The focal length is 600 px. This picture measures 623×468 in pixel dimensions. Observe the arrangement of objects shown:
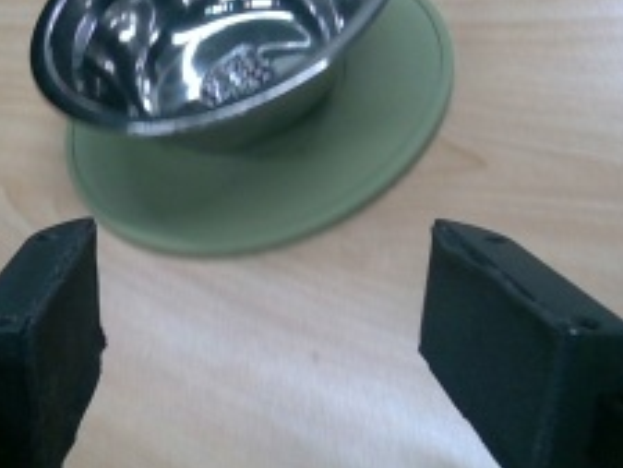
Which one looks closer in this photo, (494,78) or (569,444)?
(569,444)

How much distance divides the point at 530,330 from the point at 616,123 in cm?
14.9

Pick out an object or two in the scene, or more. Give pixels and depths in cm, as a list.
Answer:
- mat (344, 153): 21.6 cm
- bowl (222, 1): 25.5 cm

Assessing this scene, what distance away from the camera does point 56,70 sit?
0.676ft

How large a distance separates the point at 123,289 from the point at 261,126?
0.248 ft

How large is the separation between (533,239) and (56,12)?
18.8 cm

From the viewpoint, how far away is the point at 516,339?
83 millimetres

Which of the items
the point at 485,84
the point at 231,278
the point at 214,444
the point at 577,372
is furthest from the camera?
the point at 485,84

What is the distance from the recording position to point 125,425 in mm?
180

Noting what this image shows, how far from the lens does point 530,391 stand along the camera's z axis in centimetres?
8.0

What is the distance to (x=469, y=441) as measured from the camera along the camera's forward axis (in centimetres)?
16.2

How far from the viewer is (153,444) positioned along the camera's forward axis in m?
0.175

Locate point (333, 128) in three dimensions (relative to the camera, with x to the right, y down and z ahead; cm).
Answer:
(0.7, -3.8, 22.3)

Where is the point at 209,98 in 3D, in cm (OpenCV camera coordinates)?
(-4.3, -5.6, 24.4)

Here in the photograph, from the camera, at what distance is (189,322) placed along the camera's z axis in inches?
7.67

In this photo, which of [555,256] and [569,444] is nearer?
[569,444]

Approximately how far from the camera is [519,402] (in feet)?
0.273

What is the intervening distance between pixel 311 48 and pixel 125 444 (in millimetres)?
166
